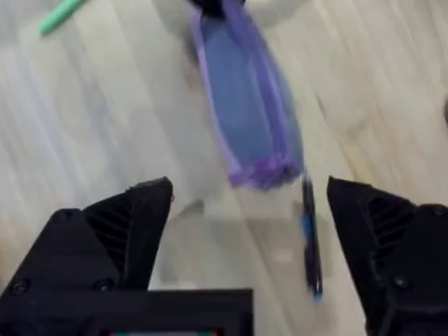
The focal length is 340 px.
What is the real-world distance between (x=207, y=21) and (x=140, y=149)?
155 mm

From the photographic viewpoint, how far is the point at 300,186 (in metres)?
0.39

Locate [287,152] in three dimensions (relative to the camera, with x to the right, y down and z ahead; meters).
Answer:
(0.059, -0.014, 0.309)

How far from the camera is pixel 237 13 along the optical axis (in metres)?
0.30

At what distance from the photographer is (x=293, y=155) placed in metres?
0.32

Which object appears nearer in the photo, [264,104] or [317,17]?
[264,104]

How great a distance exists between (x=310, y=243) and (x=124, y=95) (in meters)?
0.27

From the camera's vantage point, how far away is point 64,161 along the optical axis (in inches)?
15.15

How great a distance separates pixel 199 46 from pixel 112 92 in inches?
4.39

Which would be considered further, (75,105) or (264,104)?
(75,105)

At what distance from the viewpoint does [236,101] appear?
319 millimetres

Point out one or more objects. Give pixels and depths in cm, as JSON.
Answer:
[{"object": "slim dark blue pen", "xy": [309, 245], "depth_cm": 38.0}, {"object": "green pen", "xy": [63, 14], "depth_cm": 39.0}]

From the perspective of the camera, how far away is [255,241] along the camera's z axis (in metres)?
0.38

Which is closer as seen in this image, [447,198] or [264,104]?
[264,104]

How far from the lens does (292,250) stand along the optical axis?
1.260 ft

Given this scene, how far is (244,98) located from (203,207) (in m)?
0.14

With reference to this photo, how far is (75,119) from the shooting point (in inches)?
15.30

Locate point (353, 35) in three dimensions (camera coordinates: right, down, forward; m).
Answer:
(0.158, -0.162, 0.405)
